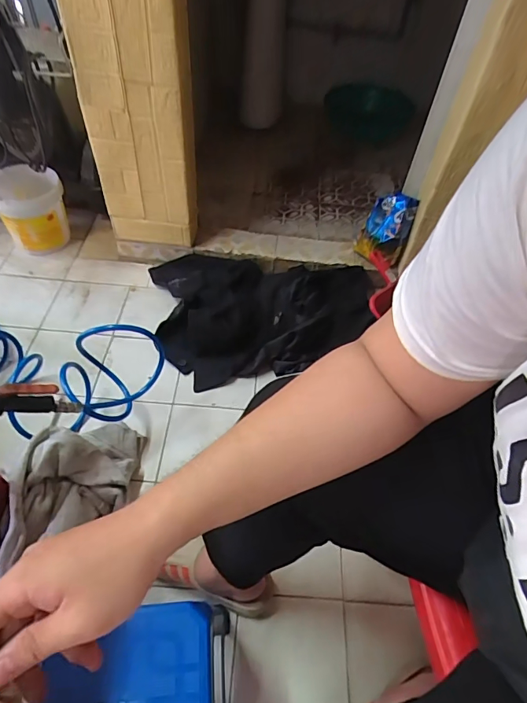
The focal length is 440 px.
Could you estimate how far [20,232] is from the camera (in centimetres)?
135.1

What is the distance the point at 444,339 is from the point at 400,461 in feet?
0.530

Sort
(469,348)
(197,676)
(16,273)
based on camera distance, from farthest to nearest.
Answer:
(16,273) > (197,676) > (469,348)

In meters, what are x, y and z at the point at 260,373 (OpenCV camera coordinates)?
(-0.007, 0.057, 1.157)

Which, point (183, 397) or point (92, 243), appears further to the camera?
point (92, 243)

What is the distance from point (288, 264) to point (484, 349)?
117.8cm

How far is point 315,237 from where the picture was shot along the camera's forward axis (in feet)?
4.969

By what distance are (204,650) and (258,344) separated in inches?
28.36

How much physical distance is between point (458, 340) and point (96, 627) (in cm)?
29.5

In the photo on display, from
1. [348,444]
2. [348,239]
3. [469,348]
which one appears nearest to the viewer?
[469,348]

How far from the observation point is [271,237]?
1.465m

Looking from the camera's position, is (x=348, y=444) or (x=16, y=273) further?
(x=16, y=273)

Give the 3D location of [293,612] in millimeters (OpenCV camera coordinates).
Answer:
(57, 493, 834)

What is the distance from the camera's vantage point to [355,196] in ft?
5.831

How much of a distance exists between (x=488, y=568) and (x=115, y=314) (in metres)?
1.165

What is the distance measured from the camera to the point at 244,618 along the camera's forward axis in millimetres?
820

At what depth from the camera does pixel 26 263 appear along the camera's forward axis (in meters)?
1.398

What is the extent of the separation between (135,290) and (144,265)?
12.4 cm

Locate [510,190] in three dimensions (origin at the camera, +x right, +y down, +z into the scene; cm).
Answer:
(11.7, -7.6, 21.0)

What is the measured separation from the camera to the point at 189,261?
138.5 centimetres

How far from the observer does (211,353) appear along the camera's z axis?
1154 mm

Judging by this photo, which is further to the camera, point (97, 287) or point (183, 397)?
point (97, 287)

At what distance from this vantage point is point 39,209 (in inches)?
53.06
